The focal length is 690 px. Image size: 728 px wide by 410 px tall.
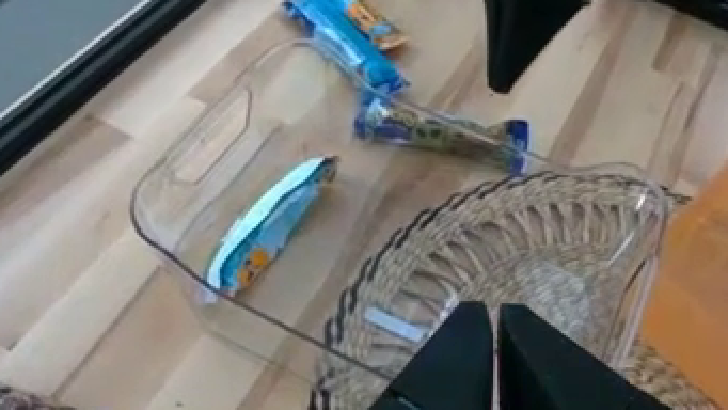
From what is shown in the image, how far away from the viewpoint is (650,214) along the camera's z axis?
49.0cm

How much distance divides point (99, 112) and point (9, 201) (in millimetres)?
90

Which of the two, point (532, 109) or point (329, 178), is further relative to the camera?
point (532, 109)

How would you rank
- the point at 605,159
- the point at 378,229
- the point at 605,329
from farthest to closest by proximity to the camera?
1. the point at 605,159
2. the point at 378,229
3. the point at 605,329

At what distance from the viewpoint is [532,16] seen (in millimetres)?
419

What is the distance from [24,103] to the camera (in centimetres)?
51.1

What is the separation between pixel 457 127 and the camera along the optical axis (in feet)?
1.664

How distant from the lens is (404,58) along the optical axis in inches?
22.64

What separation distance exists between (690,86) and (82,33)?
154.6 centimetres

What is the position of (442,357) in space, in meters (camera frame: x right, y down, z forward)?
(0.010, 0.019, 0.083)

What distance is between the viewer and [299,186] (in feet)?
1.508

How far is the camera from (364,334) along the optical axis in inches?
16.82

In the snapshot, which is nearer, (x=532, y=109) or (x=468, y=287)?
(x=468, y=287)

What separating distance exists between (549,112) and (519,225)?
0.395 ft

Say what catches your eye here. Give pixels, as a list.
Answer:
- clear box (267, 221)

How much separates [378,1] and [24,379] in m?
0.402

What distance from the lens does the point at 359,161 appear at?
512mm

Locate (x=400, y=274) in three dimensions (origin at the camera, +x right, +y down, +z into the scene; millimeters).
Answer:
(25, 45, 453)
